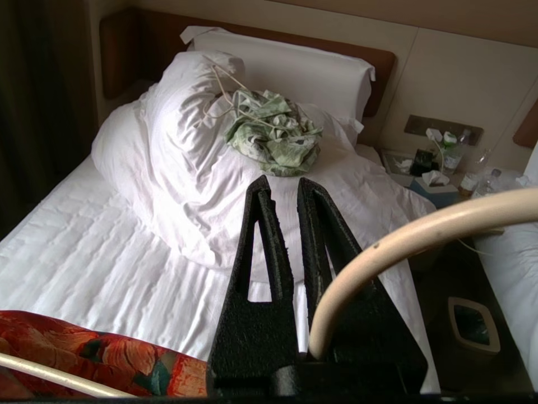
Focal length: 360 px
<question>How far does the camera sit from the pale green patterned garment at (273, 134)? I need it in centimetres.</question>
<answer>That's 94.9 centimetres.</answer>
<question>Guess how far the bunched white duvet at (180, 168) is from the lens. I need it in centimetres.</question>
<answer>It's roughly 98.6 centimetres from the lens.</answer>
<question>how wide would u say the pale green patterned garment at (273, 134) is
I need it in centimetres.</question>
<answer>I'd put it at 28.8 centimetres.</answer>
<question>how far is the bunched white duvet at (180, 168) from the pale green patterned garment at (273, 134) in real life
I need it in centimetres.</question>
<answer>It comes to 26.8 centimetres.</answer>
